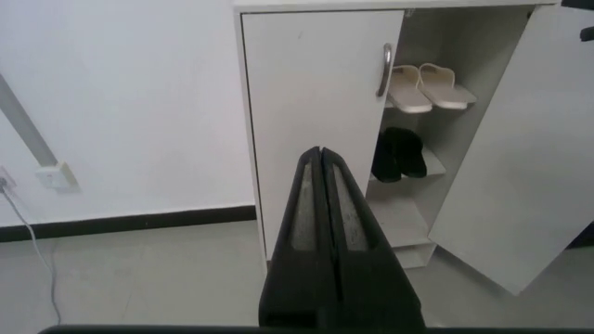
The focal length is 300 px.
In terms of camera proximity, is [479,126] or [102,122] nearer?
[479,126]

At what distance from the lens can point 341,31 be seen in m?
0.48

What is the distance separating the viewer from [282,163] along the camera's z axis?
62.9 cm

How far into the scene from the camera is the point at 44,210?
101.1 centimetres

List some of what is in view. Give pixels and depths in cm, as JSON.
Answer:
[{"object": "closed door", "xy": [316, 93], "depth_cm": 53.9}, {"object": "handle", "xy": [385, 70], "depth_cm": 52.3}]

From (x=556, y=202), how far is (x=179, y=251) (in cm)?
106.3

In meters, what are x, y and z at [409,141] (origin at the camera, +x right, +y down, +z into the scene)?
(0.333, -0.086, 0.892)

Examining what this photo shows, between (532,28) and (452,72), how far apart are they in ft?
0.60

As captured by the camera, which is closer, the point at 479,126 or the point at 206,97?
the point at 479,126

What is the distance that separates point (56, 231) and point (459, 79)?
136.9cm

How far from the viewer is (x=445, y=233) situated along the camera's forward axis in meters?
0.87

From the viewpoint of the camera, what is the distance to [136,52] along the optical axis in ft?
2.43

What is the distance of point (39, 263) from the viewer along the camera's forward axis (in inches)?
40.38

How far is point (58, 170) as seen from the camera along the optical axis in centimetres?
89.3

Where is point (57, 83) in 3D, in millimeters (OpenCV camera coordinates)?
(-603, -219, 762)

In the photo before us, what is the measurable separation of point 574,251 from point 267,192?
3.794ft

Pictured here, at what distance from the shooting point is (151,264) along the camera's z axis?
1.02 metres

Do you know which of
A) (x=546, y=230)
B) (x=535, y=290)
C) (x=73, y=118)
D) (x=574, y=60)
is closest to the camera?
(x=574, y=60)
